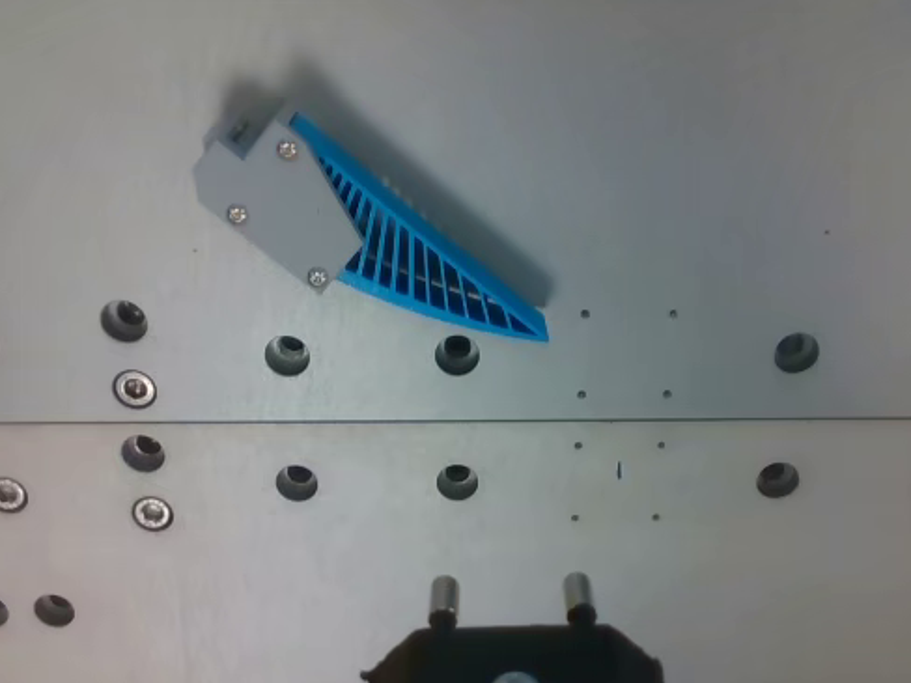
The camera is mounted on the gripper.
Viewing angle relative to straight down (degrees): 23 deg
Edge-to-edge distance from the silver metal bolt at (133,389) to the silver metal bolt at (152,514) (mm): 45mm
